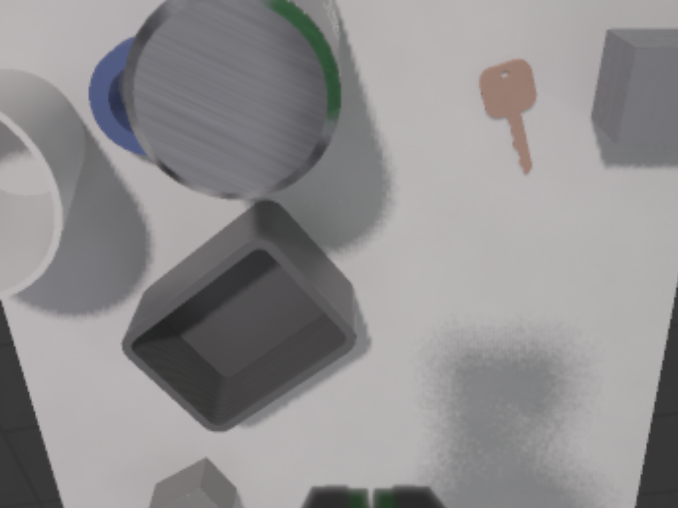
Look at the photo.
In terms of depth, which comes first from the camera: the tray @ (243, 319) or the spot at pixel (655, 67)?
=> The spot at pixel (655, 67) is nearer.
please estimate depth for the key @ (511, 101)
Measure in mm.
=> About 353 millimeters.
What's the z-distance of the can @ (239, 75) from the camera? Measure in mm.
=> Looks like 227 millimeters.
